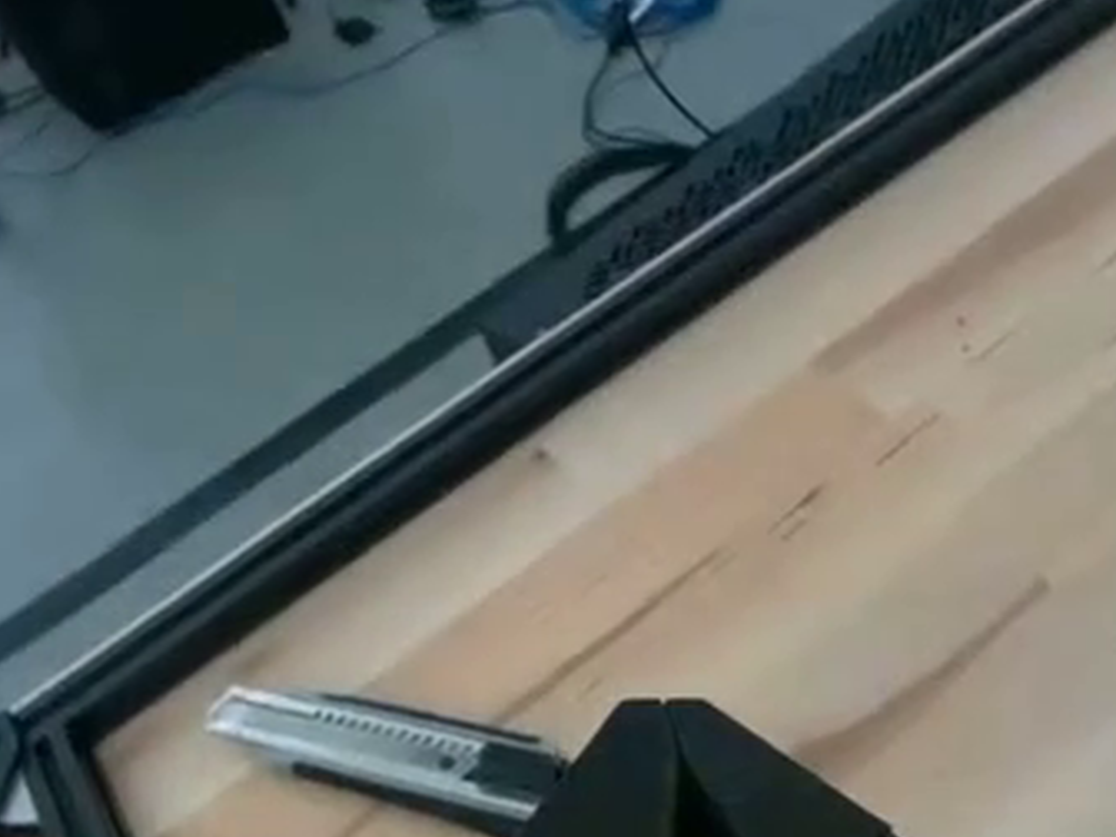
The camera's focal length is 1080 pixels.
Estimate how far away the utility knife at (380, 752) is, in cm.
36.4
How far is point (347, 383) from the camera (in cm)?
171.0
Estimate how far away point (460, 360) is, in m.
1.670
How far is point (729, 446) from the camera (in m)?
0.417
